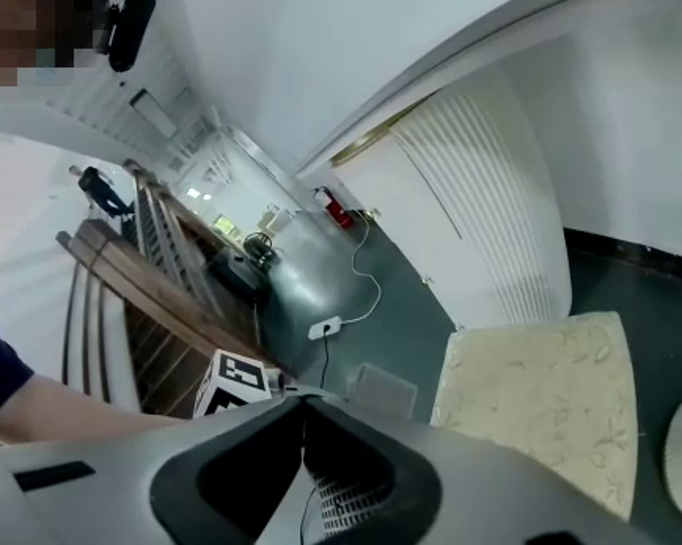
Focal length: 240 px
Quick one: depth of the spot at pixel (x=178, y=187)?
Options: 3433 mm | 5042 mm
3433 mm
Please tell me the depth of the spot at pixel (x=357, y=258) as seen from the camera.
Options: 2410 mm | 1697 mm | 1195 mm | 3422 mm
1697 mm
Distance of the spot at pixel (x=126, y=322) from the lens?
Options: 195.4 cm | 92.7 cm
195.4 cm
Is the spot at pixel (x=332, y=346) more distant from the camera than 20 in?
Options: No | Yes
Yes
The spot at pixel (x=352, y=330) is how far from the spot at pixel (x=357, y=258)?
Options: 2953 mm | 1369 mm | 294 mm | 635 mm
635 mm
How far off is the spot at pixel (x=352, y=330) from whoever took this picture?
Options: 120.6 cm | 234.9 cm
120.6 cm
